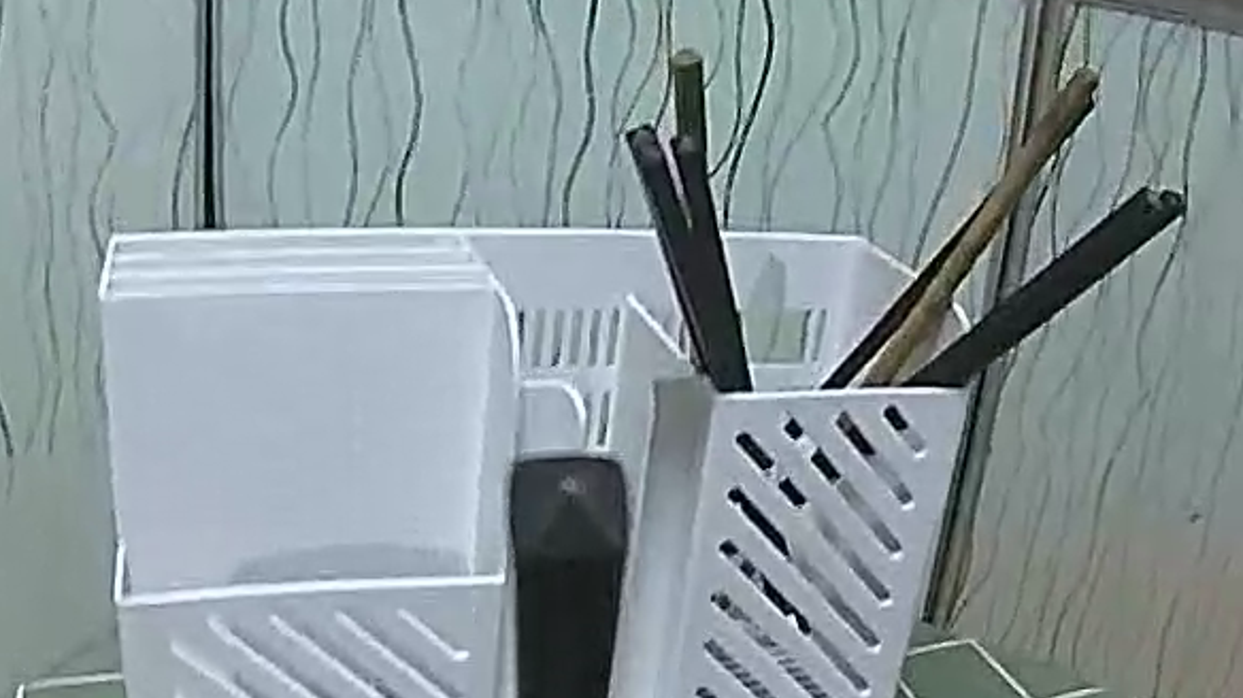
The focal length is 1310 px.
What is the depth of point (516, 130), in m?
0.675
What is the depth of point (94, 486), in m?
0.757
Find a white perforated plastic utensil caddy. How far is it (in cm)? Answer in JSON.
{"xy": [322, 405], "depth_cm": 33.6}
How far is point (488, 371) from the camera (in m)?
0.338
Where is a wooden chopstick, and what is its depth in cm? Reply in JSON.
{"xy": [914, 320], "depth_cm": 37.2}
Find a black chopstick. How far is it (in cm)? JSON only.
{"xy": [1150, 213], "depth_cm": 30.7}
